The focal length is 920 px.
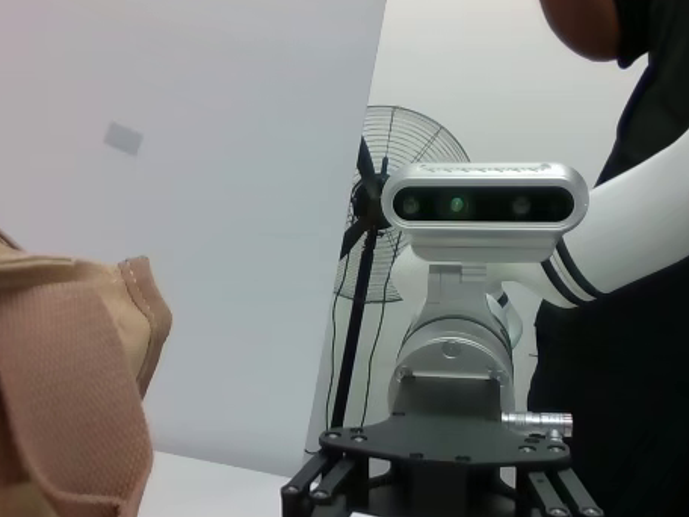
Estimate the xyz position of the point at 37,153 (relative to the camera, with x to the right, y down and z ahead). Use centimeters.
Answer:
(-26.3, -9.0, 78.8)

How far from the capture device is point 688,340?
0.81m

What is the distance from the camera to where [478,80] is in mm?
2176

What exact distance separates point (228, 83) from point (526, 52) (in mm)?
1517

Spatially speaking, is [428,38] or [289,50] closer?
[289,50]

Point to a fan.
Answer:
(402, 162)

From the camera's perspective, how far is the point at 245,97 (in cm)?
77.6

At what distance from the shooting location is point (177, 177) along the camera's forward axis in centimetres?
78.7

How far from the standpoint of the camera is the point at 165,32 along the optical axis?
77.1 cm

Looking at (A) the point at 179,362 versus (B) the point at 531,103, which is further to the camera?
(B) the point at 531,103

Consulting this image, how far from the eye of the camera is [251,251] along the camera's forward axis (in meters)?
0.79

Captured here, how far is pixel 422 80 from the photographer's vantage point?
2181mm

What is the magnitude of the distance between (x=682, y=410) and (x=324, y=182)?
37.5 cm

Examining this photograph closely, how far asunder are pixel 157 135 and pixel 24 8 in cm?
14.9

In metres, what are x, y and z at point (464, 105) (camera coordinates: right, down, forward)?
(0.279, -0.357, 2.184)

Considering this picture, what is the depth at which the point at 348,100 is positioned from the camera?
0.77 m

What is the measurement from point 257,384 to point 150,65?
288 millimetres
